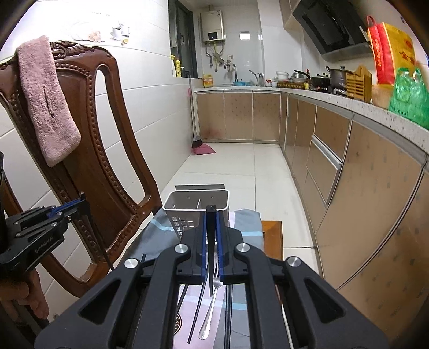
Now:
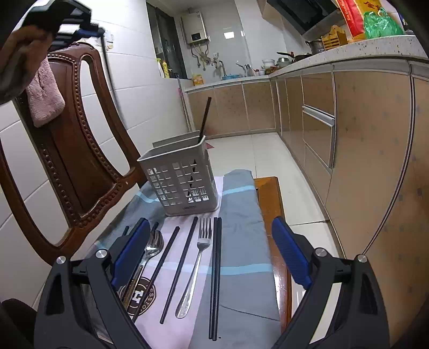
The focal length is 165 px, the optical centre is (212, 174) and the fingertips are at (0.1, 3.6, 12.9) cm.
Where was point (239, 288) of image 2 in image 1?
[246, 320]
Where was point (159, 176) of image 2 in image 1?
[183, 223]
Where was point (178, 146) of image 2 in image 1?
[204, 199]
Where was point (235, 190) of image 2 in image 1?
[245, 233]
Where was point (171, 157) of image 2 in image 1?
[198, 213]
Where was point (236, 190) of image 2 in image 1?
[246, 234]
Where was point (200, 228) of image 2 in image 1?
[214, 269]
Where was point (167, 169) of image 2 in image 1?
[192, 221]
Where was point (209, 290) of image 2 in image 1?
[224, 319]
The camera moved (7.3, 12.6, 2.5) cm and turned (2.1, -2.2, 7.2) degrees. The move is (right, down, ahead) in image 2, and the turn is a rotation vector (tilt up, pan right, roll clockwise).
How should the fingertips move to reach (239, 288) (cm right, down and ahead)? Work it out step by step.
Match in image 1: (246, 320)
Lens distortion: too large to triangulate
Depth ≈ 18.5 cm
Right of the camera ≈ 3.7 cm
Down from the camera ≈ 15.8 cm
Offset = (right, down, depth) - fingertips = (3.7, 15.8, 18.5) - (0.1, 3.6, 12.9) = (3.6, 12.2, 5.6) cm
Between the fingers? no
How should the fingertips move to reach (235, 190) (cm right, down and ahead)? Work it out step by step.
Match in image 1: (245, 233)
Lens distortion: too large to triangulate
Depth ≈ 39.3 cm
Right of the camera = (x - centre x) × depth / focal length = (235 - 212) × 39.3 / 165 = 5.5 cm
Down from the camera = (y - centre y) × depth / focal length = (190 - 174) × 39.3 / 165 = 3.8 cm
Offset = (right, down, depth) - fingertips = (5.5, 3.8, 39.3) - (0.1, 3.6, 12.9) = (5.4, 0.2, 26.4) cm
Between the fingers? no
